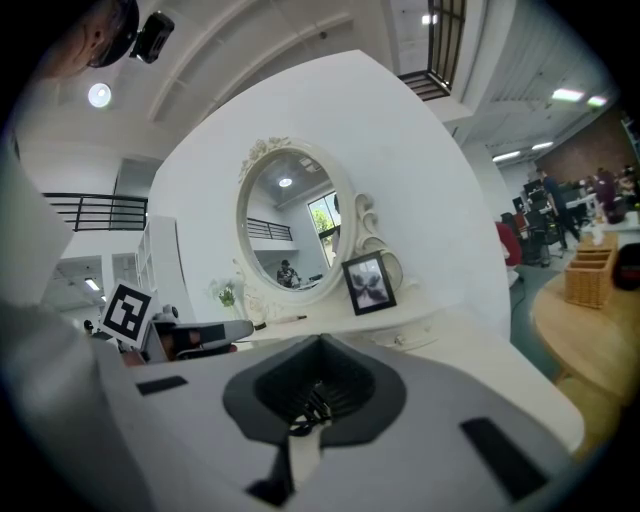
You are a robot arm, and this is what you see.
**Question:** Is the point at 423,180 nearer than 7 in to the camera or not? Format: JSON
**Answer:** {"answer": false}

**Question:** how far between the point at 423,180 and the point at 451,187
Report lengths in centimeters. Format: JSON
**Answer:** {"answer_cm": 9.1}

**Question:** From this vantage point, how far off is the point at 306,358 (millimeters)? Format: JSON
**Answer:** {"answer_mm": 85}

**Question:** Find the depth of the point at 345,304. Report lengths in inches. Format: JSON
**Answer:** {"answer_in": 18.1}

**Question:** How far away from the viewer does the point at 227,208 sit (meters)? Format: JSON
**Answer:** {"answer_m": 0.670}

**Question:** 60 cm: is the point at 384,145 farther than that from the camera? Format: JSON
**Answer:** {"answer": false}

